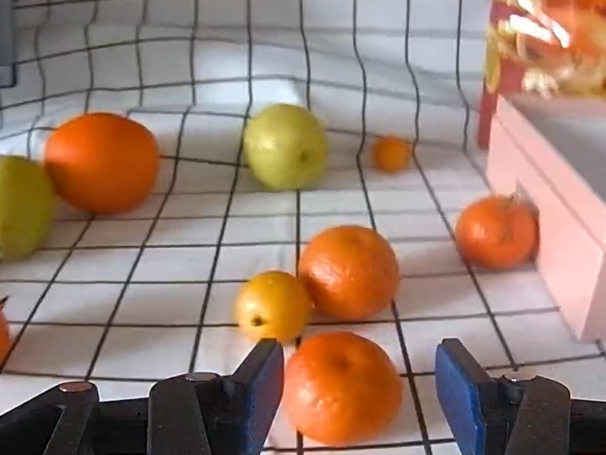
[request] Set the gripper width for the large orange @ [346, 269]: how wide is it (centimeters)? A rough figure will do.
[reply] Roughly 4 centimetres.
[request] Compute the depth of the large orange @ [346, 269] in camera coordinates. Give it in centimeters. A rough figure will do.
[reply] Roughly 26 centimetres.
